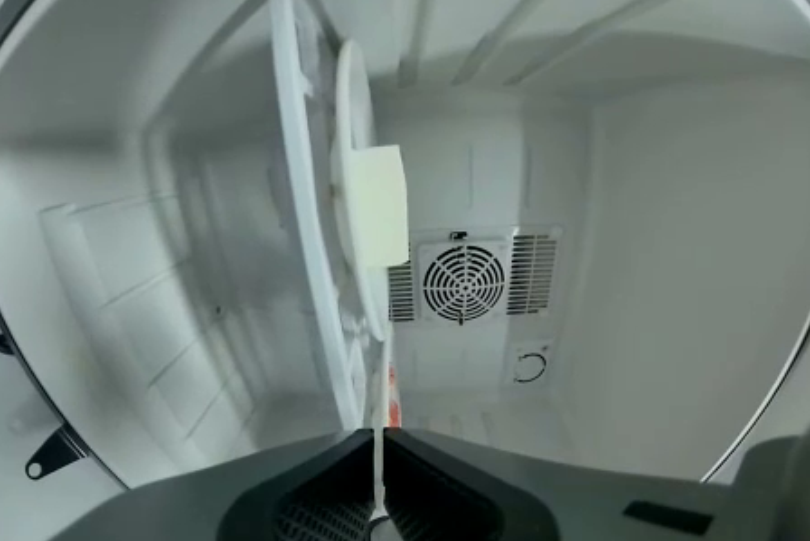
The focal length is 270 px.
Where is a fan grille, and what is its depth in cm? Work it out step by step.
Pixel: (463, 279)
Endpoints: (435, 312), (492, 254)
Size in the image = √((492 - 435)² + (312 - 254)²) = 81 px
Physical size ≈ 8.1 cm
Distance from the camera = focal length · physical size / size in the image = 270 · 8.1 / 81 = 27.0 cm
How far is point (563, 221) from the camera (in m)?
0.231
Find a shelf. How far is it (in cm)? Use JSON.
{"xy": [299, 201], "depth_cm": 8.0}
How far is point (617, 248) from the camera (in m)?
0.193
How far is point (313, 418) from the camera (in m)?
0.345
